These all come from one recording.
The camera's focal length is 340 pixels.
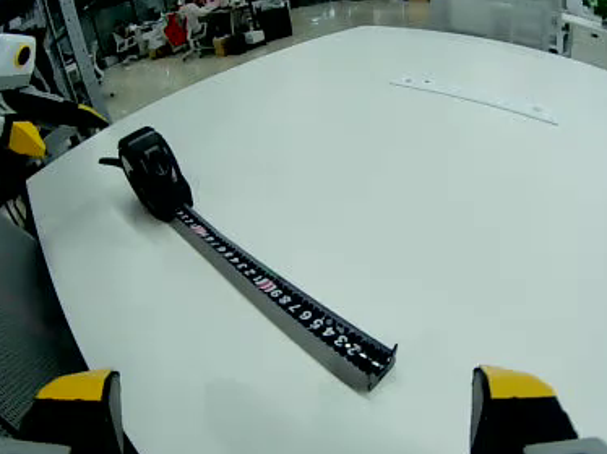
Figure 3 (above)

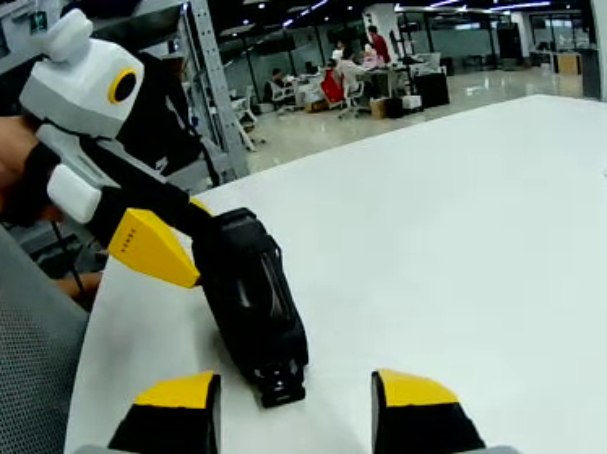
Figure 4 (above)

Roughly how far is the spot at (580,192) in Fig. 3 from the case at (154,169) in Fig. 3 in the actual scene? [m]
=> 0.438
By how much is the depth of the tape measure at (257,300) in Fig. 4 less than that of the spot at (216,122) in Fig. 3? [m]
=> 0.338
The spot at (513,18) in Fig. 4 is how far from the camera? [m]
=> 4.768
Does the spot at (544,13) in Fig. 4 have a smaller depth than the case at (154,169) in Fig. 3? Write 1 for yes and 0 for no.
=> 0
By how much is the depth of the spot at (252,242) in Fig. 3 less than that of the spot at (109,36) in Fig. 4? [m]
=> 0.550
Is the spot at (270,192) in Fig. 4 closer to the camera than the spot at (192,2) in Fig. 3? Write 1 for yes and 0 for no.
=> 1
